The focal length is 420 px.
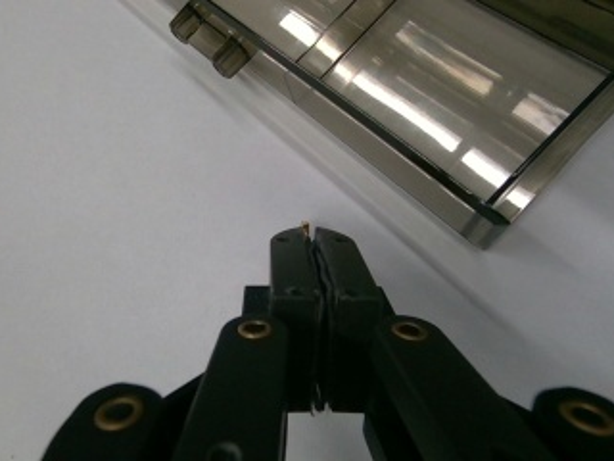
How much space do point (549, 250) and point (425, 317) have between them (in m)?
0.04

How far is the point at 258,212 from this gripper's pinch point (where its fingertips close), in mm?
36

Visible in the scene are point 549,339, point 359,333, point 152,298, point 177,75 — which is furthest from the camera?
point 177,75

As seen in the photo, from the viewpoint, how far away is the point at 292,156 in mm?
145

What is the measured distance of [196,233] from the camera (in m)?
0.14

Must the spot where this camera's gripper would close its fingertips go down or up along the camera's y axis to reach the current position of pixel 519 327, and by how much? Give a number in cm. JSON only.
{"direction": "down", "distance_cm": 1.8}

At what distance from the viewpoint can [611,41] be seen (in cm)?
13.5

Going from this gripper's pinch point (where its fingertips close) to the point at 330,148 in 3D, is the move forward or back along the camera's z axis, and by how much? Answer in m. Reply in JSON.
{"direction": "forward", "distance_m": 0.031}

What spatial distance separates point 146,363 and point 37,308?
0.05m

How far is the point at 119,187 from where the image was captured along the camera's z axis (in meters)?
0.15

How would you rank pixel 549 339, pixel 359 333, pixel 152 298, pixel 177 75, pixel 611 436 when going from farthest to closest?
1. pixel 177 75
2. pixel 152 298
3. pixel 549 339
4. pixel 359 333
5. pixel 611 436

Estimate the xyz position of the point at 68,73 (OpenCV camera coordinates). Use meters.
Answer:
(-0.107, -0.070, 0.175)

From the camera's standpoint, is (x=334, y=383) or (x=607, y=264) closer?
(x=334, y=383)

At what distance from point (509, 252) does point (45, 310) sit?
0.16m

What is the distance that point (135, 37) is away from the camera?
0.569 ft

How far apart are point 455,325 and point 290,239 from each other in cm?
5.6

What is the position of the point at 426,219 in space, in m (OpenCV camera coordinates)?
(0.036, -0.003, 0.132)

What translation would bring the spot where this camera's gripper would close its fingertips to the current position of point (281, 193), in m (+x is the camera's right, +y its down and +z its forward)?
(-0.007, -0.021, 0.030)

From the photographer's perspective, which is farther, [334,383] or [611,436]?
[334,383]

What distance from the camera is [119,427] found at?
0.05 metres

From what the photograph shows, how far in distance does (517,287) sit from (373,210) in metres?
0.05

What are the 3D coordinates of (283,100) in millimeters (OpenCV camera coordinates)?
(-9, -47, 152)

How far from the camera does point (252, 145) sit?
14.9 centimetres

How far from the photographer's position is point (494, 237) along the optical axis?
4.70 inches

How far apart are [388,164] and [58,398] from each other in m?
0.14

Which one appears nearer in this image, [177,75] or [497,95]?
[497,95]

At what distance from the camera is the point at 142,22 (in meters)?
0.17
